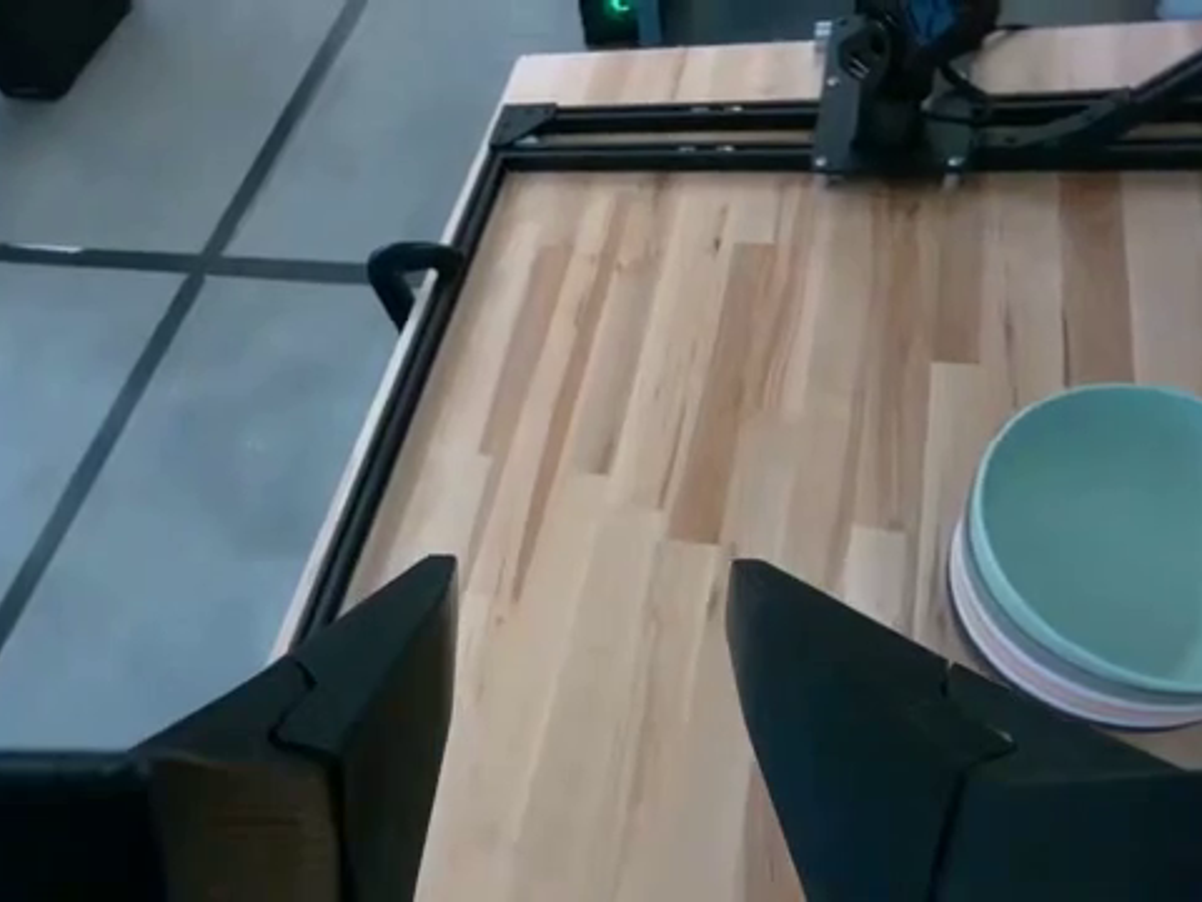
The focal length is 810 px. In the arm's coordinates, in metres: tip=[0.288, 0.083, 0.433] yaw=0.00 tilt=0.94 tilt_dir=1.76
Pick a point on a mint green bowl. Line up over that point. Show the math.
Mint green bowl: pixel (1148, 512)
Where the gripper would land: (750, 881)
Gap right in the picture ≈ 0.232 m
Gap up in the picture ≈ 0.157 m
Picture right, in the arm's axes = (cos(yaw), sin(yaw)) = (cos(0.00), sin(0.00)) = (1.000, 0.000)
Picture up, in the arm's axes = (-sin(yaw), cos(yaw)) = (0.000, 1.000)
Move = gap right × picture right + gap up × picture up = 0.232 × (1.000, 0.000) + 0.157 × (0.000, 1.000) = (0.232, 0.157) m
Target = tip + move = (0.288, 0.083) + (0.232, 0.157) = (0.520, 0.240) m
Distance to move = √(0.232² + 0.157²) = 0.280 m
Lined up before the move (within 0.02 m)? 0.280 ≥ 0.02, so no
